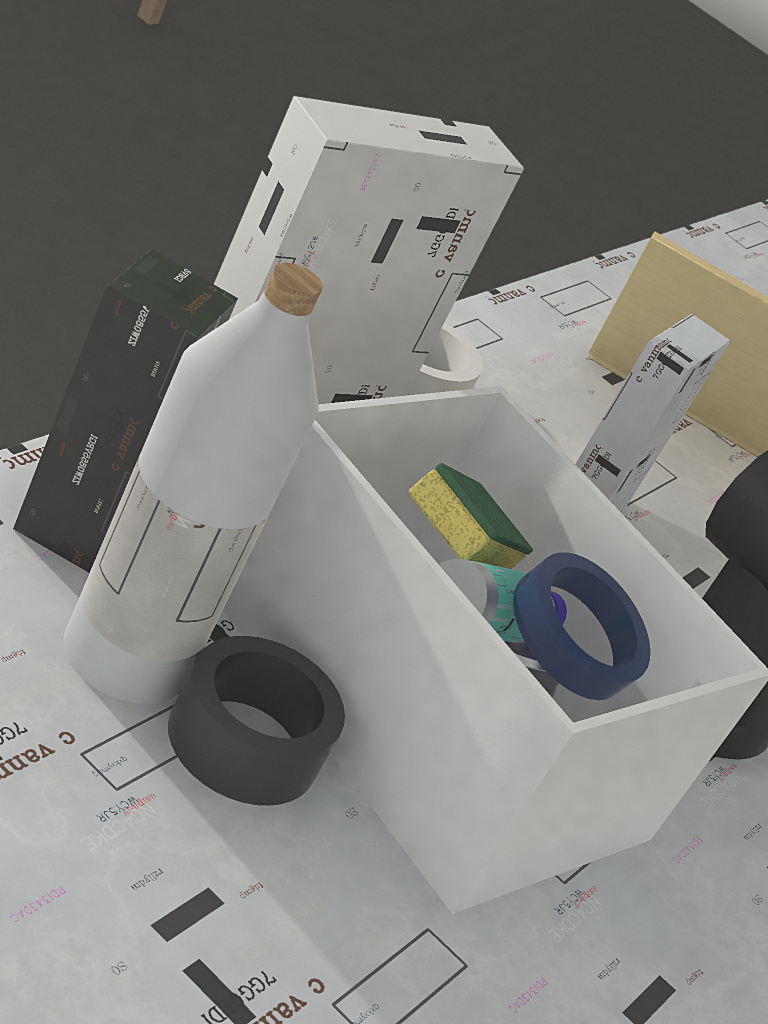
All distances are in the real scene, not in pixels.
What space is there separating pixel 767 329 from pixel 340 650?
639mm

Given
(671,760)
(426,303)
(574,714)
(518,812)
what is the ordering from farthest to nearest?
(426,303), (574,714), (671,760), (518,812)

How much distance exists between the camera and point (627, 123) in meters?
4.836

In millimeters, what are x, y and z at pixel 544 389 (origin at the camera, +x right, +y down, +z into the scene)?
(152, -116, 1747)

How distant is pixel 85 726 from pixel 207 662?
0.087 metres

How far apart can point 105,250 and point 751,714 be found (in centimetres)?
210.9

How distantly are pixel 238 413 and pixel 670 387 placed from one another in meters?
0.519

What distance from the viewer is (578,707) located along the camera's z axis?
4.359ft

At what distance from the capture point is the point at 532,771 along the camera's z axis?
110.1 cm

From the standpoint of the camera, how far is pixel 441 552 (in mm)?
1413

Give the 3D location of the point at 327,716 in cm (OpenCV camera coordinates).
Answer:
(-3.6, 13.2, 118.8)

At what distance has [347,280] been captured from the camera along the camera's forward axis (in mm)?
1400

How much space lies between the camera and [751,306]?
1.652 m

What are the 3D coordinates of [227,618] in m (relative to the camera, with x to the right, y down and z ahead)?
(-0.110, 0.075, 1.299)

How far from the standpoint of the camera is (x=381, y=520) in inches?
46.18

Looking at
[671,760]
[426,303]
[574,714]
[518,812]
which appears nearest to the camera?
[518,812]

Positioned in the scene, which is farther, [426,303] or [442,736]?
[426,303]

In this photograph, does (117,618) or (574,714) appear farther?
(574,714)

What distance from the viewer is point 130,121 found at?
369.0cm

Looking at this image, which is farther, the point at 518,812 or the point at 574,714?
the point at 574,714

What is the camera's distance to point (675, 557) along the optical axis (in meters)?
1.610

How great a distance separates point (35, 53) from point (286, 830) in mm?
2896
